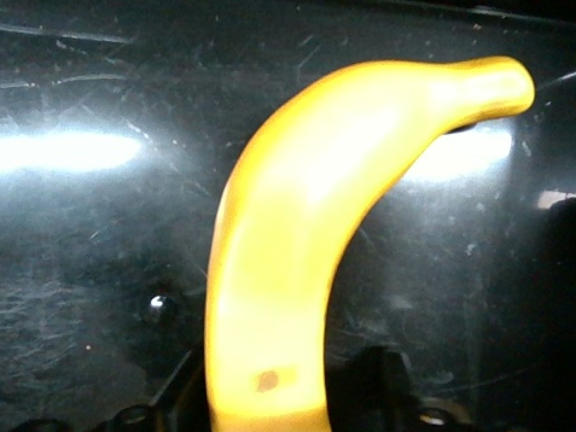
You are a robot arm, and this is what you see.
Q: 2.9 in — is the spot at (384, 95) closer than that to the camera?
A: No.
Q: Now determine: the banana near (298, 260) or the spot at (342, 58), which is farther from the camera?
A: I'd go with the spot at (342, 58).
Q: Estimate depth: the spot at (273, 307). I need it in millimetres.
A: 116 mm.
